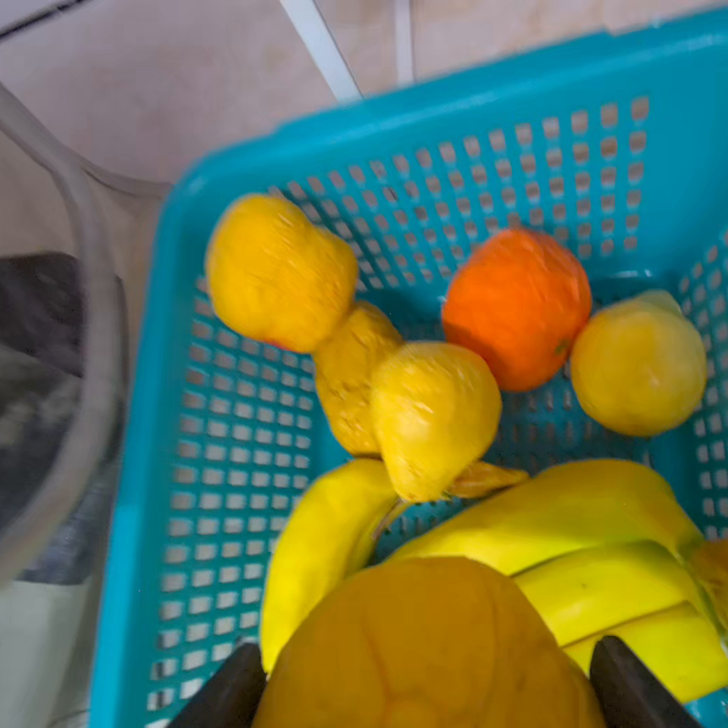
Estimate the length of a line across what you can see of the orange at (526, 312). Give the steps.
True size ≈ 5.9 cm
Edges: (469, 261), (571, 352)
Size in the image = √((571 − 469)² + (352 − 261)²) = 137 px
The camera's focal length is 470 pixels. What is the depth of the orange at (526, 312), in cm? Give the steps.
Depth = focal length × true size / size in the image = 470 × 5.9 / 137 = 20.2 cm
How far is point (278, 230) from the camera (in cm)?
19.5
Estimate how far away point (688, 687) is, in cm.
15.8
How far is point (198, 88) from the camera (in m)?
0.39
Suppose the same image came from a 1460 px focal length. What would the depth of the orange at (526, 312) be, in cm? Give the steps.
Depth = focal length × true size / size in the image = 1460 × 5.9 / 137 = 62.9 cm
